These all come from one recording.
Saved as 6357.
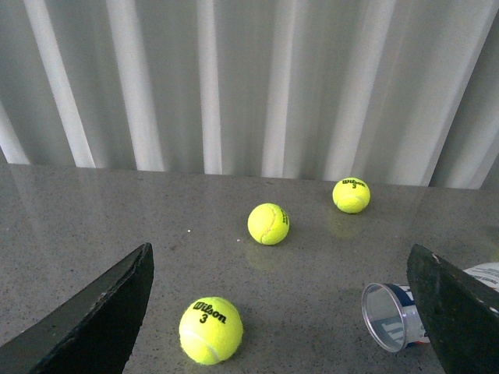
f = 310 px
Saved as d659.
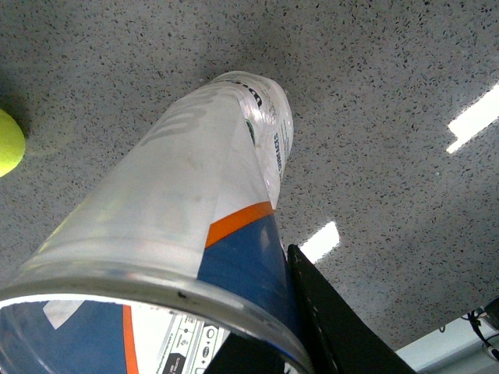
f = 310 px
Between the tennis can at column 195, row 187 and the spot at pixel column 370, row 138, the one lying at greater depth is the spot at pixel column 370, row 138.
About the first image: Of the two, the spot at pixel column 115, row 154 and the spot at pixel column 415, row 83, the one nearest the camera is the spot at pixel column 415, row 83.
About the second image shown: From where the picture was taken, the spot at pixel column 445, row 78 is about 9 inches away.
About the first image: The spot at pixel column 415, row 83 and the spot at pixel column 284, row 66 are 10 inches apart.
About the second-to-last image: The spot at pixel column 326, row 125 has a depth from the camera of 26 inches.
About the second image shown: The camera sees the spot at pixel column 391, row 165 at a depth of 10 inches.
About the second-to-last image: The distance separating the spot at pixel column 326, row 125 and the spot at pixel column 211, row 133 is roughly 10 inches.
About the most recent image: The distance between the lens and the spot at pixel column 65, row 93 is 10 inches.
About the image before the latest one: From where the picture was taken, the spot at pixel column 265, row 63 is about 23 inches away.
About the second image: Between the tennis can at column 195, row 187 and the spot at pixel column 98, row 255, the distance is 1 inch.
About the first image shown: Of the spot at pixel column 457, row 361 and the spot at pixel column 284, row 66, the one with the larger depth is the spot at pixel column 284, row 66.
